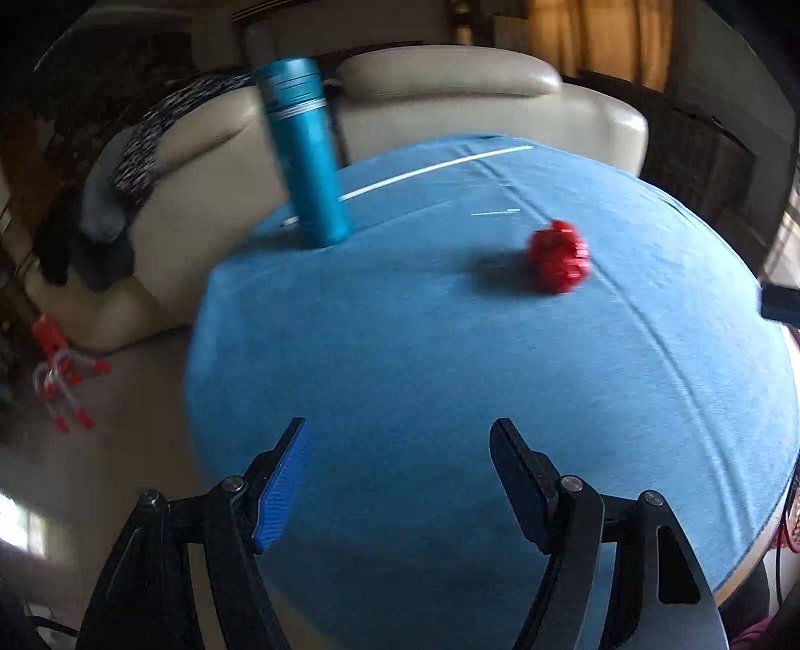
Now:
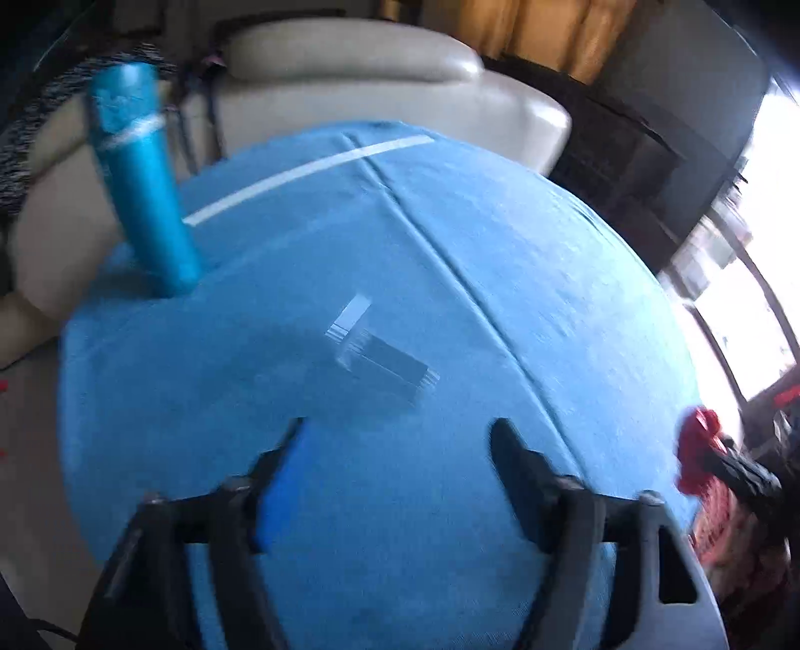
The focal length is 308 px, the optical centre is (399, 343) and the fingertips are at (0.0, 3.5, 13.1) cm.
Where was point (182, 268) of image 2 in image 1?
[335, 224]
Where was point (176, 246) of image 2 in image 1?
[331, 205]
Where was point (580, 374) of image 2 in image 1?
[679, 317]
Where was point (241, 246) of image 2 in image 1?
[380, 218]
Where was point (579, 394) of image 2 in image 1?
[679, 331]
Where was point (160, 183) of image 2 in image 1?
[322, 152]
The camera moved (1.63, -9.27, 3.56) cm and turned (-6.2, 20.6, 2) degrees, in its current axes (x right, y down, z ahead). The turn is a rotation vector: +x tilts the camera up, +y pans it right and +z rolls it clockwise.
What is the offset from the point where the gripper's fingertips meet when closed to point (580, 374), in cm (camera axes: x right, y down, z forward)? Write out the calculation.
Match in image 1: (679, 317)
Lens distortion: too large to triangulate
Depth by eye ~ 25.9 cm
Right of the camera ~ 17.4 cm
Down from the camera ~ 3.0 cm
Offset = (right, down, depth) - fingertips = (17.4, 3.0, 25.9) - (0.0, 3.5, 13.1) = (17.4, -0.5, 12.8) cm
Would closing now pinch that exact spot? no
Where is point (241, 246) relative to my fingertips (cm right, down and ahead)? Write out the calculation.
Match in image 1: (380, 218)
Lens distortion: significant, but it mostly cancels in the depth
Without the rotation = (380, 218) rotated by (6.2, -20.6, -2) degrees = (250, 165)
Parallax in y = 165 - 246 = -81 px
Pixels from centre = 165 - 343 = -178 px
Depth = (focal length * move down - pixels from centre * move ahead) / parallax = (308 * (-9.27) - (-178) * 3.56) / (-81) = (-2855.16 - (-633.68)) / (-81) = -2221.48 / (-81) = 27.4 cm
Right of the camera ~ -16.2 cm
Down from the camera ~ -9.9 cm
Offset = (right, down, depth) - fingertips = (-16.2, -9.9, 27.4) - (0.0, 3.5, 13.1) = (-16.2, -13.4, 14.3) cm
Would closing now pinch that exact spot? no
